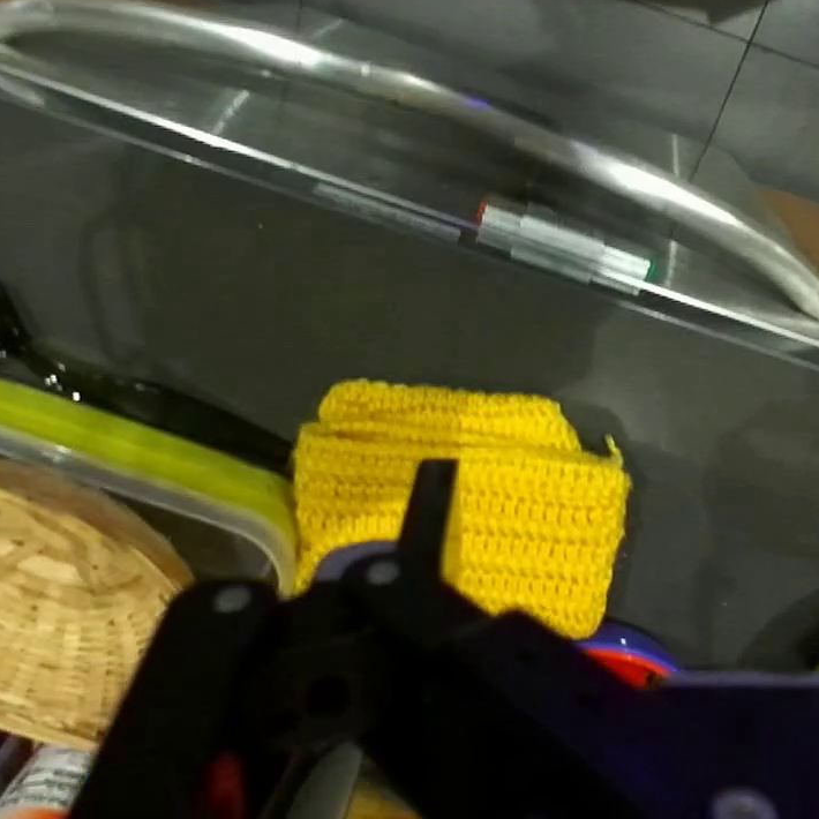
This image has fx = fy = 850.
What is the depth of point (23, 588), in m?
0.456
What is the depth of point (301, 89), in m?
0.451
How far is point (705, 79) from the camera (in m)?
1.158
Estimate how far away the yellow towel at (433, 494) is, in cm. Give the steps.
Physical size ≈ 17.2 cm
Endpoints: (295, 469), (625, 529)
Apparent size = √((625 − 295)² + (529 − 469)²) = 335 px
Depth = focal length × physical size ÷ apparent size = 850 × 17.2 ÷ 335 = 43.6 cm
